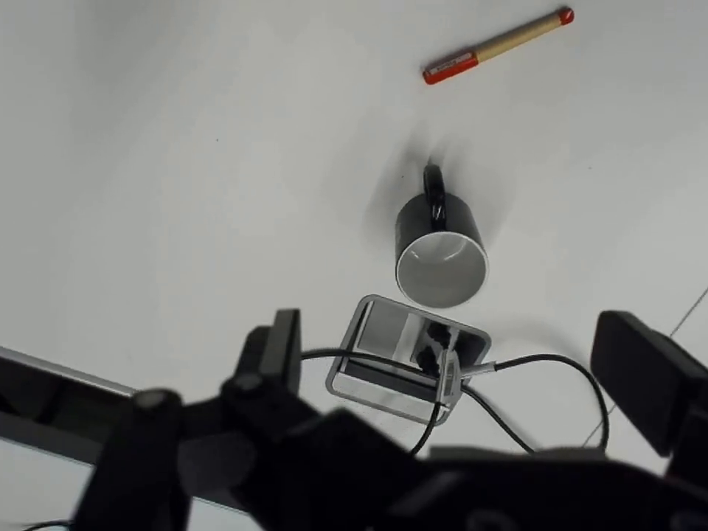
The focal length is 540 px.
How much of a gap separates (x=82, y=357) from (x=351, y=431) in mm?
688

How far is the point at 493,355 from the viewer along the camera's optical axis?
63.3 cm

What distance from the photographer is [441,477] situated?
8.3 cm

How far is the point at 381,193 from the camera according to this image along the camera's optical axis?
55.4 cm

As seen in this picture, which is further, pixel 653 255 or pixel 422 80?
pixel 653 255

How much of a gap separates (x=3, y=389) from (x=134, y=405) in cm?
76.9

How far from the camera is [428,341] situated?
2.053 ft

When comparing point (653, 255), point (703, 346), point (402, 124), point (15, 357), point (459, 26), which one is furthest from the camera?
point (15, 357)

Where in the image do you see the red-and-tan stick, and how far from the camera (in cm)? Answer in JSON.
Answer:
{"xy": [498, 45], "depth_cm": 47.4}

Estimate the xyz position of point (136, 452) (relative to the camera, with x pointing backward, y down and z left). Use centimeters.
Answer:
(-9.3, 3.3, 3.8)

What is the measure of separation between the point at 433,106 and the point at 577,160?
0.148 m

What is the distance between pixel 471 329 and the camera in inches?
24.26

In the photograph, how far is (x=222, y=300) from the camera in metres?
0.630

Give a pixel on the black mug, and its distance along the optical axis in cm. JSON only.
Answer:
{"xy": [440, 250], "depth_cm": 55.4}

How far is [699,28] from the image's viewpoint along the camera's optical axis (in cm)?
46.3

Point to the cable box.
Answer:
[389, 334]

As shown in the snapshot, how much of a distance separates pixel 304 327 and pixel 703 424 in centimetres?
55.3

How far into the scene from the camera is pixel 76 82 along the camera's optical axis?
527mm

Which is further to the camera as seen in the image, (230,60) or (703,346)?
(703,346)

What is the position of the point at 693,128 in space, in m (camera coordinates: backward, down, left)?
(-0.500, -0.125, -0.310)
